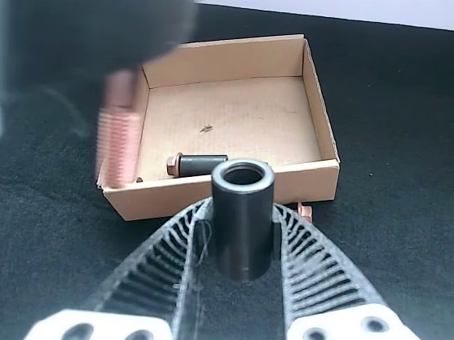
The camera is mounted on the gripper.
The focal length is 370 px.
- how wide the dark sleeve is?
Options: 0.3 inches | 0.7 inches
- 0.7 inches
- the depth at the dark sleeve?
Options: 16.0 inches | 10.3 inches | 6.7 inches | 4.3 inches
- 4.3 inches
- Compute the real length of the dark sleeve.
Options: 2.8 inches | 5.0 inches | 1.6 inches
- 1.6 inches
